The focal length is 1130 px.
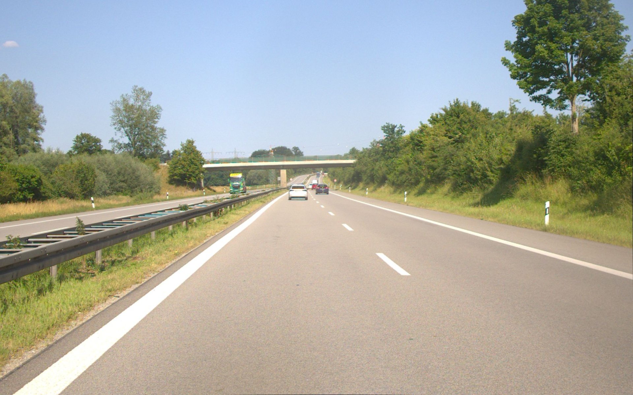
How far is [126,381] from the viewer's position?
864 centimetres

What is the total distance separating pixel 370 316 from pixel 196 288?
3887 mm

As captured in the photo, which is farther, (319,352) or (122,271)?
(122,271)

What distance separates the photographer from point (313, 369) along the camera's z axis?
9.34 meters

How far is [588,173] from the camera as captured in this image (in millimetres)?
50111

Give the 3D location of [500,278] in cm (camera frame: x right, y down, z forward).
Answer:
(295, 135, 1794)

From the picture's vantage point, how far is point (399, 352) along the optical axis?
10143 millimetres

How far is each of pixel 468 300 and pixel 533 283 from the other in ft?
8.95

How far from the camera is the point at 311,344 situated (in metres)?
10.7

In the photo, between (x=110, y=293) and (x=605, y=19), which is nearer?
(x=110, y=293)

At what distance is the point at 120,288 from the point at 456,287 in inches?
189

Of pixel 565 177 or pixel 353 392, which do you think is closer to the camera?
pixel 353 392

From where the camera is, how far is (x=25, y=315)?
1197cm

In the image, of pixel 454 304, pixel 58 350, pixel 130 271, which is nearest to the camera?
pixel 58 350

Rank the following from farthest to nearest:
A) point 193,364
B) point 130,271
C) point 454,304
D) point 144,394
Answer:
point 130,271
point 454,304
point 193,364
point 144,394

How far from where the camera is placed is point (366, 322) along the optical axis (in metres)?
12.3

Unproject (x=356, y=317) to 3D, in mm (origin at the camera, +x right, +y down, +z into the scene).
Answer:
(473, 1390, 12732)

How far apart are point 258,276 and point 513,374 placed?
9464 mm

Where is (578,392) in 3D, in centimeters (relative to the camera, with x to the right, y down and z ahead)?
(195, 146, 833)

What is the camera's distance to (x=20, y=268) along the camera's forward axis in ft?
41.9

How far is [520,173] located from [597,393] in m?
60.0

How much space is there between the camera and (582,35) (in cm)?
5307

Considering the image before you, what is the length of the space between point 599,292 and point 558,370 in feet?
22.1
